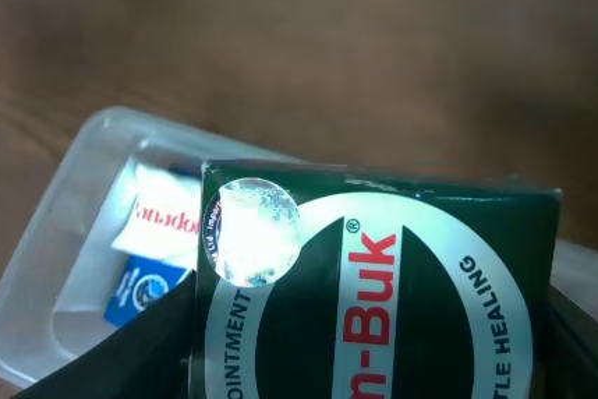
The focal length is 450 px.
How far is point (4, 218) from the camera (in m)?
0.326
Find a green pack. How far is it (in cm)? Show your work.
Pixel: (374, 272)
Edge pixels: (197, 278), (546, 300)
Size in the image = sqrt((546 - 197)^2 + (300 - 278)^2) = 350 px
True size: about 5.8 cm
Distance = focal length * true size / size in the image = 450 * 5.8 / 350 = 7.5 cm
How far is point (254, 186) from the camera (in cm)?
7.6
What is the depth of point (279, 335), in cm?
7.4
